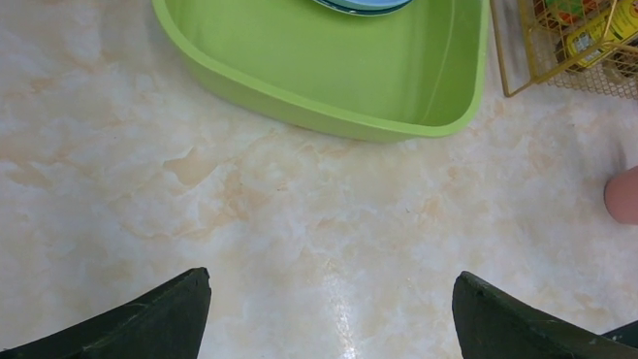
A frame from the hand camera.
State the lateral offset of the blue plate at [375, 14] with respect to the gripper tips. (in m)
0.047 metres right
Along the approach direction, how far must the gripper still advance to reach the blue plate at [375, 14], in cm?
34.1 centimetres
